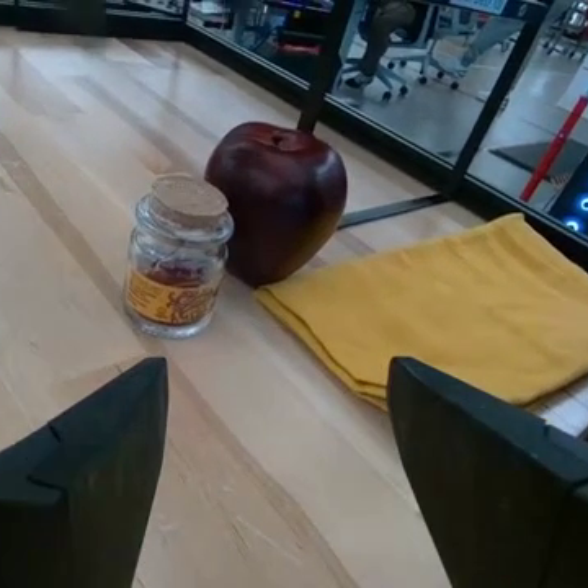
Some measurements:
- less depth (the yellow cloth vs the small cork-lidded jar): the small cork-lidded jar
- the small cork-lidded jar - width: 0.039 m
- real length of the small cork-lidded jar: 0.066 m
